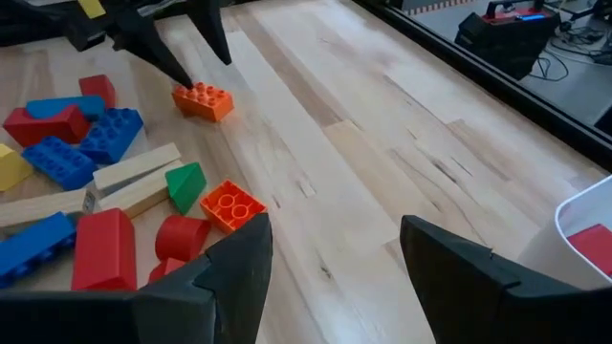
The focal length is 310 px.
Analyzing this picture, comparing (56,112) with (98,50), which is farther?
(98,50)

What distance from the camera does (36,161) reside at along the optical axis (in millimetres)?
285

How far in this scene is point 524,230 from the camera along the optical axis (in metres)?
0.26

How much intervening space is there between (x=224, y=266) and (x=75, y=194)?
270 mm

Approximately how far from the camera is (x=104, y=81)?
36.6cm

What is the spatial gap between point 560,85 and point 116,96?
238.0cm

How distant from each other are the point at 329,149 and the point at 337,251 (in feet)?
0.38

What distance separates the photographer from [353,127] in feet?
1.14

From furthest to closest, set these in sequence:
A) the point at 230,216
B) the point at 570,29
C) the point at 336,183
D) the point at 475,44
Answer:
the point at 570,29, the point at 475,44, the point at 336,183, the point at 230,216

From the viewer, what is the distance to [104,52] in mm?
455

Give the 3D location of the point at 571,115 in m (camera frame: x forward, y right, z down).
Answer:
(0.335, 0.281, -0.064)

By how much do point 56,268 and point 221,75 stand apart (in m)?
0.28

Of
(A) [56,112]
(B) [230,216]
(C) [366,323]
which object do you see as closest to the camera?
(C) [366,323]

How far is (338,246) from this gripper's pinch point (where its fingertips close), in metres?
0.15

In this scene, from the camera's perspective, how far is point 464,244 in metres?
0.08

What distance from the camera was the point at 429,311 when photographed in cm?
8.7

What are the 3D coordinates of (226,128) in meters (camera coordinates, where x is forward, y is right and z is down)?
(0.347, -0.094, -0.051)

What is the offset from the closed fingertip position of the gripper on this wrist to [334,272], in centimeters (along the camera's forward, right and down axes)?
(12.9, 0.7, 5.7)

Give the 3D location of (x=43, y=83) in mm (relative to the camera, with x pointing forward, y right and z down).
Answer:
(402, -348, -118)

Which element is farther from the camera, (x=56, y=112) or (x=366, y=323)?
(x=56, y=112)

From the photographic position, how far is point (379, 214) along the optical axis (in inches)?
10.76

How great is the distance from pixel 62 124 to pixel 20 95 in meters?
0.14

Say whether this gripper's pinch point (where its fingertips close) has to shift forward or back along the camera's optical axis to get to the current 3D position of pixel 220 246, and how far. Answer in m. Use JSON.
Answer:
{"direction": "back", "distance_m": 0.030}

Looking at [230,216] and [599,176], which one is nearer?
[230,216]

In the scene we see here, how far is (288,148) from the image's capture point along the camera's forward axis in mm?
325

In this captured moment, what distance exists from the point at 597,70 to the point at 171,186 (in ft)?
8.94

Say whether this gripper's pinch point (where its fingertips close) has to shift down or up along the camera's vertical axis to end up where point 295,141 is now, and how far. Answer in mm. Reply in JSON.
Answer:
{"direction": "up", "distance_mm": 53}
